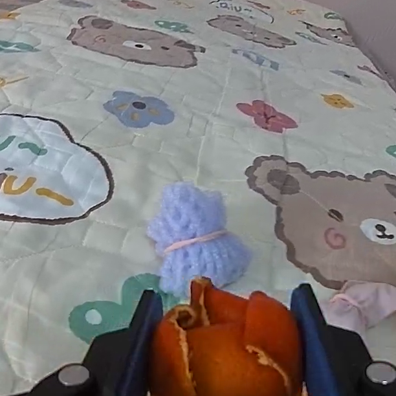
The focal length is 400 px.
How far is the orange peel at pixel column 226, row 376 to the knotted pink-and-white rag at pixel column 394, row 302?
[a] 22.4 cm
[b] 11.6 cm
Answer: a
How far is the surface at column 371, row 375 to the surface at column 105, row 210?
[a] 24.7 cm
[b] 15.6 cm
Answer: a
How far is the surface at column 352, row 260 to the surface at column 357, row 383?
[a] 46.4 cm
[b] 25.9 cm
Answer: b
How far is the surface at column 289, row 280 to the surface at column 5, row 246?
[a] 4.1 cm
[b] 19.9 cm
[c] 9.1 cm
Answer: b
